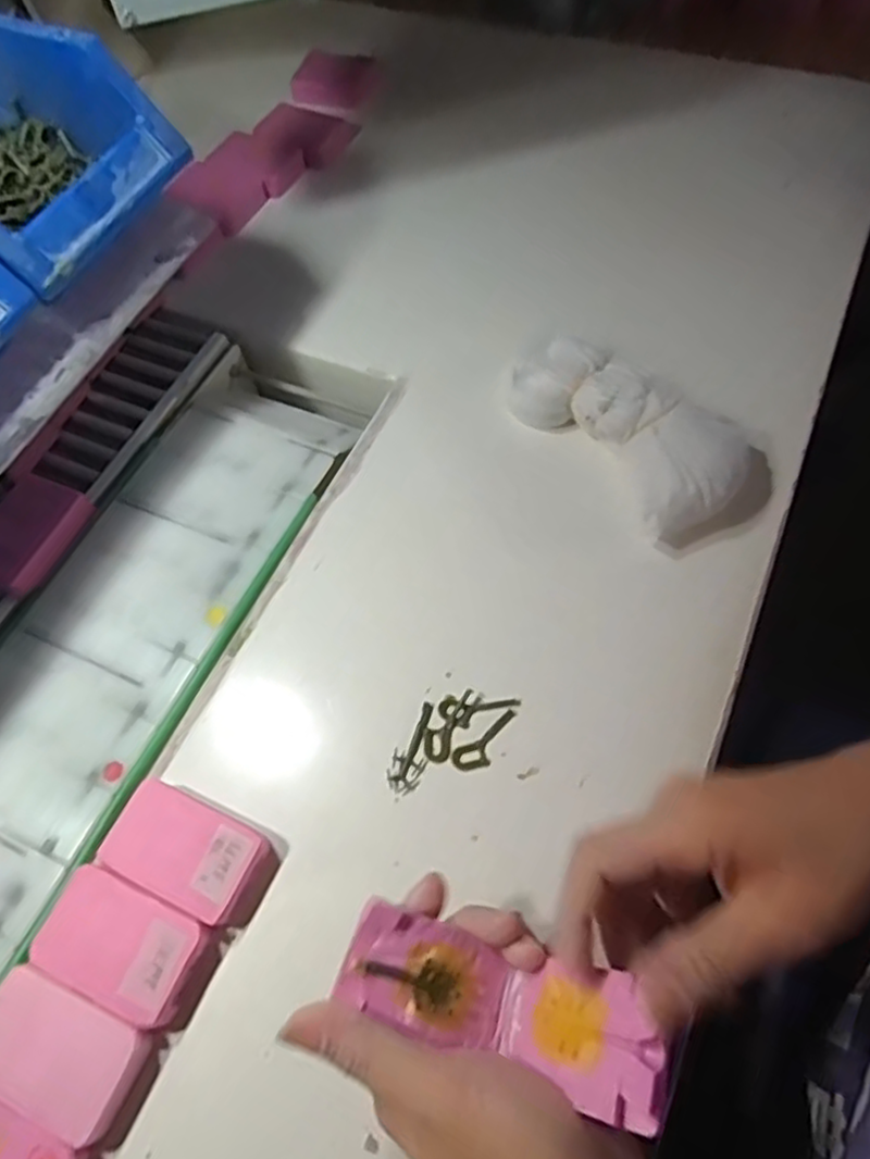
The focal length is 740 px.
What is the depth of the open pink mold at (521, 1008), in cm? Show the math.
Edges: (352, 935), (668, 1074)
Physical span ≈ 12.8 cm
Apparent span = √((668 − 352)² + (1074 − 935)²) = 345 px
Depth = focal length × physical span / apparent span = 740 × 12.8 / 345 = 27.5 cm
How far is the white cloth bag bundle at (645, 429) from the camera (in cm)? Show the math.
Edges: (542, 348), (725, 511)
Physical span ≈ 14.6 cm
Apparent span = √((725 − 542)² + (511 − 348)²) = 245 px
Depth = focal length × physical span / apparent span = 740 × 14.6 / 245 = 44.1 cm
